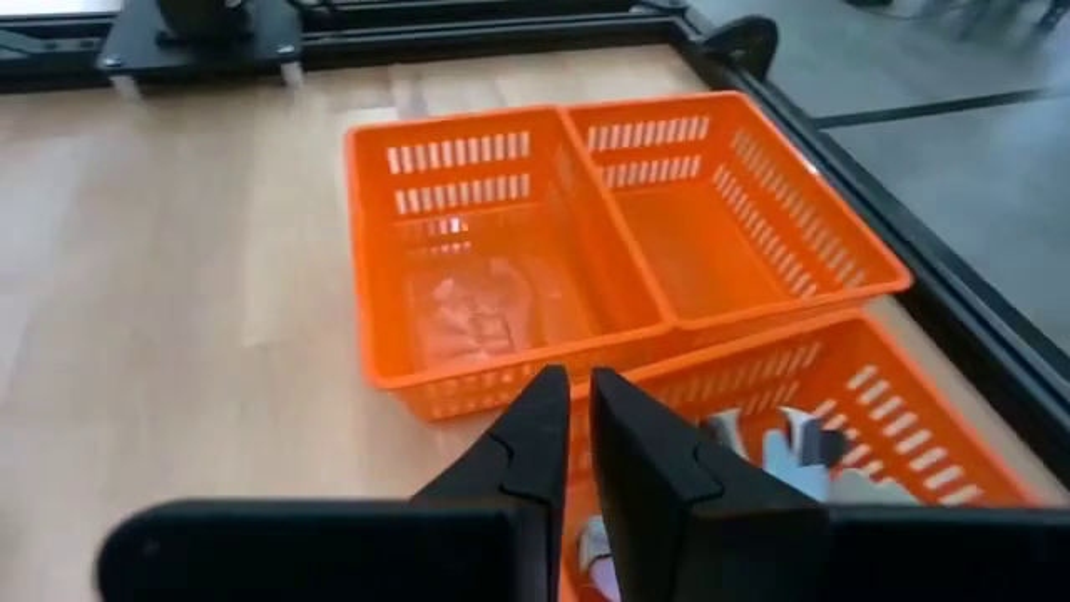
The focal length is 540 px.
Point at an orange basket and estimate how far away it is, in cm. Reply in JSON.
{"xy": [507, 286], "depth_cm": 28.2}
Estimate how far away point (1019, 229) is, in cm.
165.6
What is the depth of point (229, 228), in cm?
29.6
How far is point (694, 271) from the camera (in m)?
0.297
